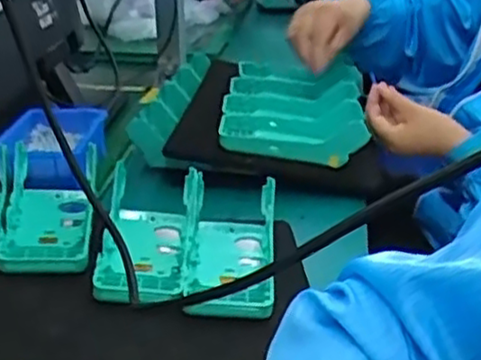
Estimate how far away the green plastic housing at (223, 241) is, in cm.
63.5
